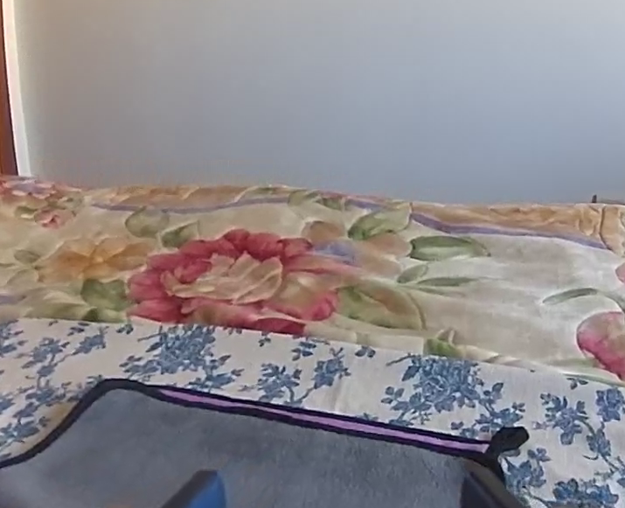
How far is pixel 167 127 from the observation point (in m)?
1.832

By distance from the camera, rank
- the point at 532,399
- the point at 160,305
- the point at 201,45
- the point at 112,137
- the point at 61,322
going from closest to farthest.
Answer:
the point at 532,399 → the point at 61,322 → the point at 160,305 → the point at 201,45 → the point at 112,137

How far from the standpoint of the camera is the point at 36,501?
12.94 inches

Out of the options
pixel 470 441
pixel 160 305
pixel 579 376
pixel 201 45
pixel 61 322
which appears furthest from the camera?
pixel 201 45

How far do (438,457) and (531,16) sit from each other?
4.421ft

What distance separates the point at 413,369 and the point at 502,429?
0.099m

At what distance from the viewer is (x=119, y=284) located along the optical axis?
0.741m

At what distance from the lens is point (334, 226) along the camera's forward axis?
2.848ft

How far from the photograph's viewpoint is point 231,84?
173.3cm

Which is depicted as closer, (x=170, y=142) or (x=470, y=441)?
(x=470, y=441)

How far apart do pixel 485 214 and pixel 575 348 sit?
33.5 centimetres

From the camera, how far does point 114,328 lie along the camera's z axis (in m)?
0.588

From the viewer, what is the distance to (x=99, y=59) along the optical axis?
1817 millimetres

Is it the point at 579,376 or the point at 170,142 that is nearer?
the point at 579,376

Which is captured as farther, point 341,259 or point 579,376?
point 341,259

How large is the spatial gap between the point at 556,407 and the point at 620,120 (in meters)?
1.244

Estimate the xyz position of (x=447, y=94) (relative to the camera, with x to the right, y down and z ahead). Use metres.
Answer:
(0.334, -0.405, 1.574)

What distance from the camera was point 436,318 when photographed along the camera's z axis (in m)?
0.641

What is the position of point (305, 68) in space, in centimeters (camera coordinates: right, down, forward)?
(-2.1, -48.8, 165.7)

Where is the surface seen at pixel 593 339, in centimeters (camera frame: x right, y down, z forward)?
(27.0, 7.8, 58.0)

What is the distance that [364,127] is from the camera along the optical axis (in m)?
1.666

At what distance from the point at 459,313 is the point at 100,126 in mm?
1552

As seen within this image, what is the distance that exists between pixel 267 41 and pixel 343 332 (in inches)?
49.71
